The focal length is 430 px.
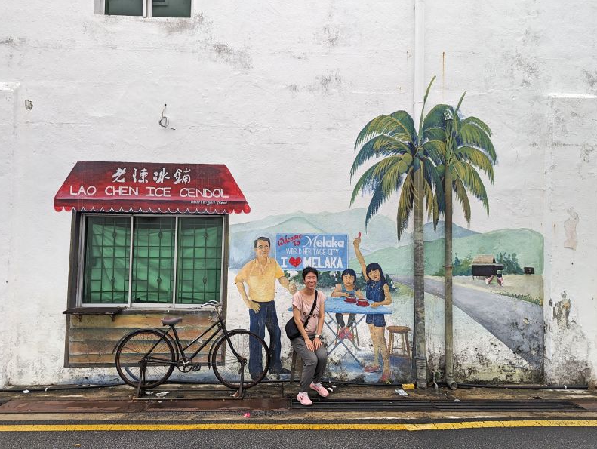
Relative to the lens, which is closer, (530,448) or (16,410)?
(530,448)

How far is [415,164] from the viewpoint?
6350 mm

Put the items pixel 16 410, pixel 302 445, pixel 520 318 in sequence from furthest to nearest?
1. pixel 520 318
2. pixel 16 410
3. pixel 302 445

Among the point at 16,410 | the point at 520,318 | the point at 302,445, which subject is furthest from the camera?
the point at 520,318

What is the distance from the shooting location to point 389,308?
6301mm

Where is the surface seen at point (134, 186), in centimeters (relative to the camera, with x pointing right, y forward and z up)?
(-235, 619, 54)

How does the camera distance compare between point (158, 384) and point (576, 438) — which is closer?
point (576, 438)

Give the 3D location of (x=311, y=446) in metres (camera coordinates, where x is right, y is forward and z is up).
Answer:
(0.13, 4.32, -2.22)

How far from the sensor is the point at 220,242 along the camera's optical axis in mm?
6409

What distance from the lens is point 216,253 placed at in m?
6.41

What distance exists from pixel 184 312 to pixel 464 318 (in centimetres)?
409

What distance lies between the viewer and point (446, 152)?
641cm

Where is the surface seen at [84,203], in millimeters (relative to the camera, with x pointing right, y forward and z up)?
(-3065, 6166, 301)

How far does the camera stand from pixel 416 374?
611cm

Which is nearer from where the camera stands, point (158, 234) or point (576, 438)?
point (576, 438)

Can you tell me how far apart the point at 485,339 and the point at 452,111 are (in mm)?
3394

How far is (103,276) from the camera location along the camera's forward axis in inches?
251

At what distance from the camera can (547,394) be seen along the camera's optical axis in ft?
19.6

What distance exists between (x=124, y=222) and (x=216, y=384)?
2.72m

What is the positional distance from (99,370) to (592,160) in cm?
779

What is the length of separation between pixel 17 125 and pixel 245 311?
13.8ft

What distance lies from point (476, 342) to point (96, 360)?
5.48m

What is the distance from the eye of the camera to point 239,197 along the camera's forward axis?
6.28m
